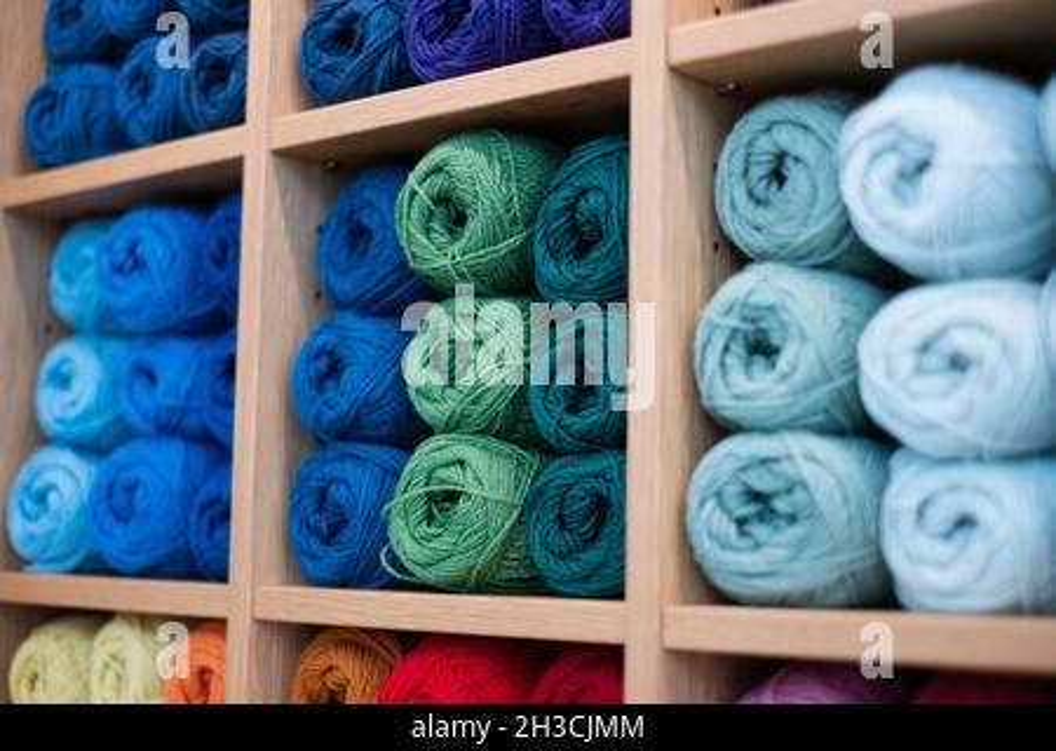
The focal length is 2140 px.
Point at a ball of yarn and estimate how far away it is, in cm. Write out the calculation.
Pixel: (792, 519)
Opposite edges: (686, 498), (878, 538)
Span in pixels = √((878 − 686)² + (538 − 498)²) = 196 px
True span ≈ 7.9 cm
Distance from the camera = focal length × true span ÷ span in pixels = 2140 × 7.9 ÷ 196 = 86.3 cm
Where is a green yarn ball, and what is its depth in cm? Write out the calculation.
Pixel: (477, 210)
Opposite edges: (432, 285), (519, 134)
Span in pixels = √((519 − 432)² + (285 − 134)²) = 174 px
True span ≈ 7.9 cm
Distance from the camera = focal length × true span ÷ span in pixels = 2140 × 7.9 ÷ 174 = 97.2 cm
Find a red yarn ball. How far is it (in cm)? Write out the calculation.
Pixel: (465, 672)
Opposite edges: (386, 681), (545, 665)
Span in pixels = √((545 − 386)² + (681 − 665)²) = 160 px
True span ≈ 7.3 cm
Distance from the camera = focal length × true span ÷ span in pixels = 2140 × 7.3 ÷ 160 = 97.6 cm
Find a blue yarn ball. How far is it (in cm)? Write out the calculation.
Pixel: (369, 247)
Opposite edges: (364, 170), (371, 313)
Span in pixels = √((371 − 364)² + (313 − 170)²) = 143 px
True span ≈ 6.9 cm
Distance from the camera = focal length × true span ÷ span in pixels = 2140 × 6.9 ÷ 143 = 103.3 cm
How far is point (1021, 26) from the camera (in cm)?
84.8
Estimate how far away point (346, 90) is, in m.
1.037
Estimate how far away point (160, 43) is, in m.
1.137
